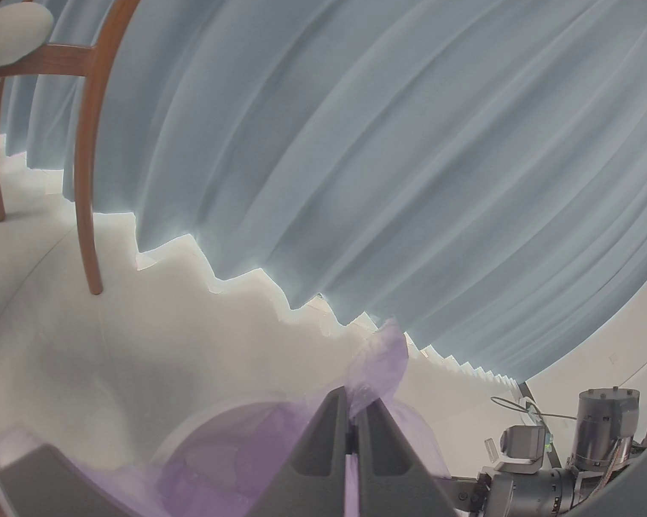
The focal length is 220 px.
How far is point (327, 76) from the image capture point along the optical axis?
0.951 feet

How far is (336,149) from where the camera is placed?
41.4cm

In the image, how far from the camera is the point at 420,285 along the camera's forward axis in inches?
24.91

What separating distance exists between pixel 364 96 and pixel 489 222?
461mm

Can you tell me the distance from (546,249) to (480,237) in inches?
11.91

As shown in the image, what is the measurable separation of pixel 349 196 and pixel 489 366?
134.6 cm

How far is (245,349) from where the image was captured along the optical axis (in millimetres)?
444

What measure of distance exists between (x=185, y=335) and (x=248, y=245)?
0.22m

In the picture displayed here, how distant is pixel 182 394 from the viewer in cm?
30.6

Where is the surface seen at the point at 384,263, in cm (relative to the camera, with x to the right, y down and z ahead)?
(15.3, 1.1, 54.5)

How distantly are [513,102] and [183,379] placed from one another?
2.880ft

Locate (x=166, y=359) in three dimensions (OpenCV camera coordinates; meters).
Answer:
(-0.286, 0.174, 0.330)

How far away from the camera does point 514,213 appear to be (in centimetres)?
47.1

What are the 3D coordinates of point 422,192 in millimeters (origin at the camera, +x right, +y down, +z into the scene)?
(228, -157, 476)

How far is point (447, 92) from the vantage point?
314 mm

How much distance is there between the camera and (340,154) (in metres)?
0.43

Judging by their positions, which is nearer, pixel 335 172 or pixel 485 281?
pixel 335 172

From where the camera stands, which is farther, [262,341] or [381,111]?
[262,341]

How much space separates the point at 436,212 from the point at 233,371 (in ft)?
1.80

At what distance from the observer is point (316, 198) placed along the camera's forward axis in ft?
1.59

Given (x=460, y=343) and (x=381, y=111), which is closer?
(x=381, y=111)

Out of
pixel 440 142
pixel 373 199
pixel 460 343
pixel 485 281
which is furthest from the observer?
pixel 460 343

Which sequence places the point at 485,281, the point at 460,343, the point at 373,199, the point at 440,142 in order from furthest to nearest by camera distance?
the point at 460,343 > the point at 485,281 > the point at 373,199 > the point at 440,142
